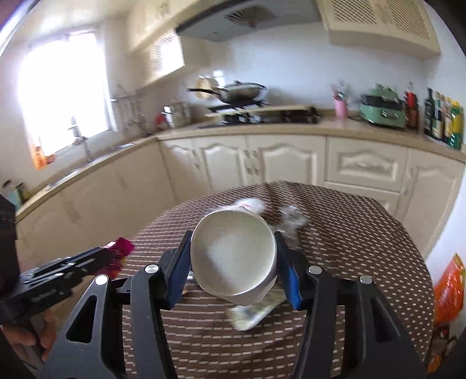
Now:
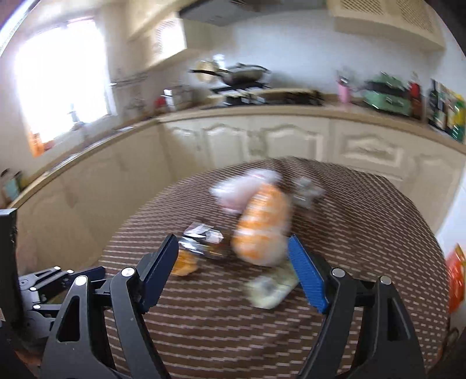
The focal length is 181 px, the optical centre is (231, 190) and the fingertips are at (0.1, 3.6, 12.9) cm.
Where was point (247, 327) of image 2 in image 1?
[229, 346]
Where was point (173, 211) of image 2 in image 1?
[167, 237]
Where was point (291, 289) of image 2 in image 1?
[269, 315]
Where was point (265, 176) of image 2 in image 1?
[251, 206]
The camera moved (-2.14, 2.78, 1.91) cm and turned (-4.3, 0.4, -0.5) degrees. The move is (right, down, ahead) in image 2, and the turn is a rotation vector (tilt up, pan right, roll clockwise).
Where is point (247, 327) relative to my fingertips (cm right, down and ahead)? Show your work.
Same point in image 1: (229, 346)
Lens distortion: too large to triangulate
Depth ≈ 13.6 cm
Right of the camera ≈ 1.5 cm
Down from the camera ≈ 13.1 cm
From the fingertips = (right, down, depth) − fingertips = (1.5, 13.1, 13.6) − (0.1, 3.6, 12.9) = (1.4, 9.5, 0.7) cm
Would closing now pinch that exact spot? no
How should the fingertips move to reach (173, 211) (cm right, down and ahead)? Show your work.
Same point in image 1: (167, 237)
Lens distortion: too large to triangulate
Depth ≈ 32.3 cm
Right of the camera ≈ -10.8 cm
Down from the camera ≈ 3.9 cm
From the fingertips = (right, down, depth) − fingertips = (-10.8, 3.9, 32.3) − (0.1, 3.6, 12.9) = (-10.9, 0.3, 19.4) cm
Would closing now pinch that exact spot? no
